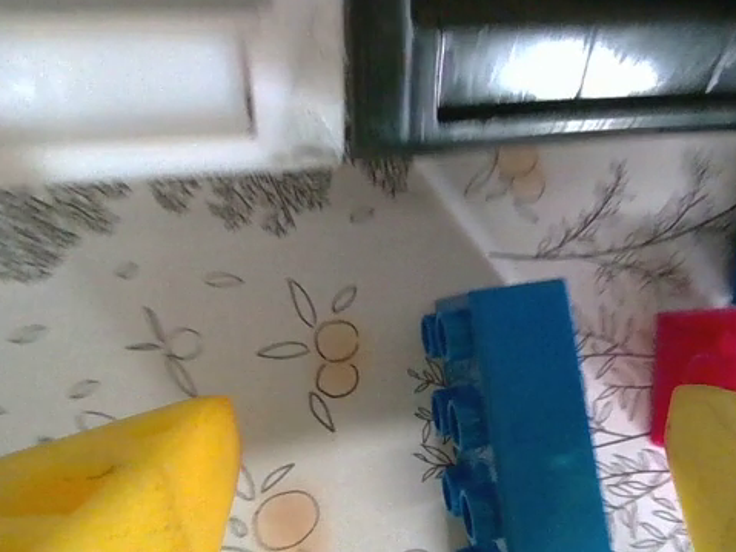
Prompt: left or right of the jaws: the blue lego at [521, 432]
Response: Right

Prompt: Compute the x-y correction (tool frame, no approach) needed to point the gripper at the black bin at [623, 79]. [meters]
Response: Right by 0.034 m, up by 0.042 m

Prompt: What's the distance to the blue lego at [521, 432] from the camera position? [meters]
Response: 0.104 m

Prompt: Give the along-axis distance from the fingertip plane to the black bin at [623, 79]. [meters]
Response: 0.048 m

